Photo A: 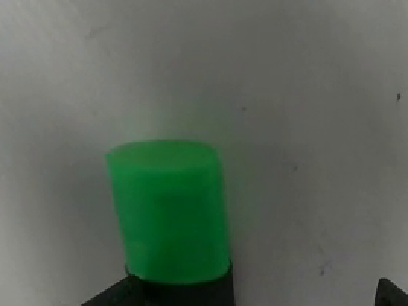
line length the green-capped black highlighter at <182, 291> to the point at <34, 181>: 0.05 m.
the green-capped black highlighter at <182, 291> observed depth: 0.15 m.
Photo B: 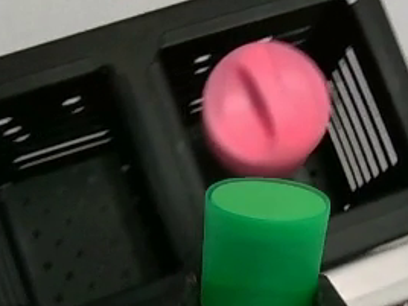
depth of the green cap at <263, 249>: 0.12 m.
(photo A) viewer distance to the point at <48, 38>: 0.14 m.
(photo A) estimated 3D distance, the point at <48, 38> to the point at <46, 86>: 0.01 m.
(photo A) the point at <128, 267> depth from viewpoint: 0.15 m.
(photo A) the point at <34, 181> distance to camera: 0.16 m.
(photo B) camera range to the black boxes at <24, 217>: 0.31 m.
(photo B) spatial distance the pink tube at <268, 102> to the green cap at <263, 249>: 0.08 m.
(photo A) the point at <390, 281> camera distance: 0.15 m.
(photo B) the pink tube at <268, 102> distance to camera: 0.19 m.
